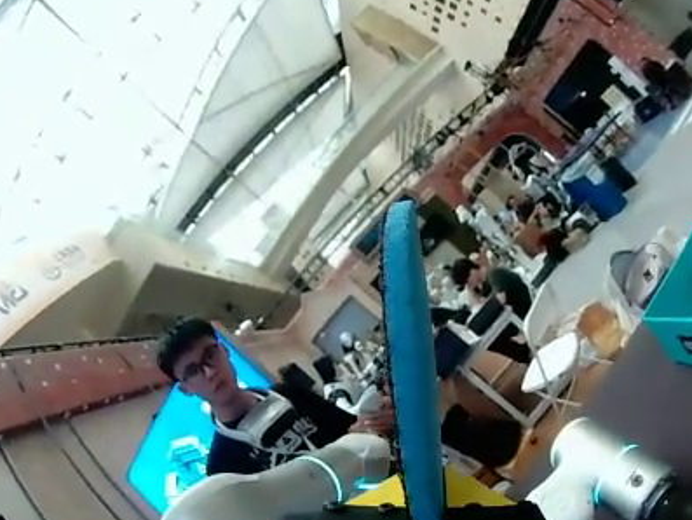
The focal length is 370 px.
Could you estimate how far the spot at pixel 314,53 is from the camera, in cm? 723.9 centimeters or so.
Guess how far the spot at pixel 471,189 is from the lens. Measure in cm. Close to 678.0 centimeters.
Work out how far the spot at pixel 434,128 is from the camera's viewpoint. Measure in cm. Around 768.8 centimeters.
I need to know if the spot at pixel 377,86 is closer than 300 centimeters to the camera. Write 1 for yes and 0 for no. 0
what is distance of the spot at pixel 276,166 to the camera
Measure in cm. Roughly 810.3 centimeters.
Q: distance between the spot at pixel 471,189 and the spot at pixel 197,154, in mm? They're about 5451 millimeters apart.
